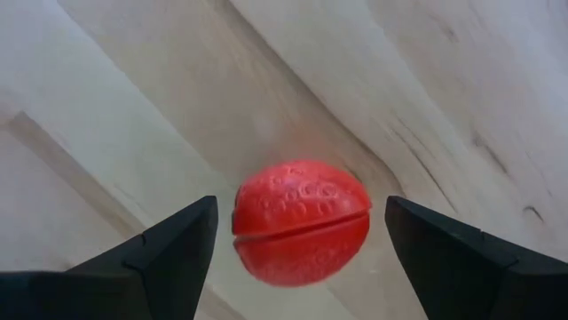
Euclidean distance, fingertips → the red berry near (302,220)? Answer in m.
0.019
